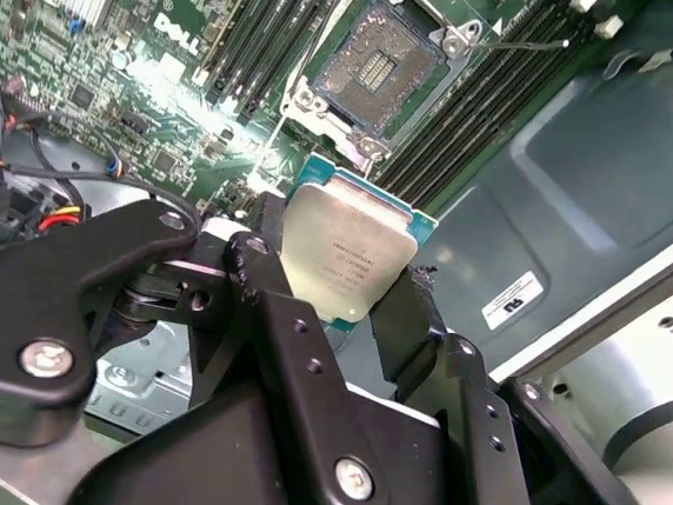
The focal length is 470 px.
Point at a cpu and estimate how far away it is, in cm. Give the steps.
Pixel: (345, 247)
Edges: (283, 215), (397, 280)
Size in pixels = √((397 − 283)² + (280 − 215)²) = 131 px
True size ≈ 4.3 cm
Depth = focal length × true size / size in pixels = 470 × 4.3 / 131 = 15.4 cm
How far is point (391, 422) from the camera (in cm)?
8.9
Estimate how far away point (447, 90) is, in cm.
26.5
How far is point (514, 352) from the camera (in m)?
0.187
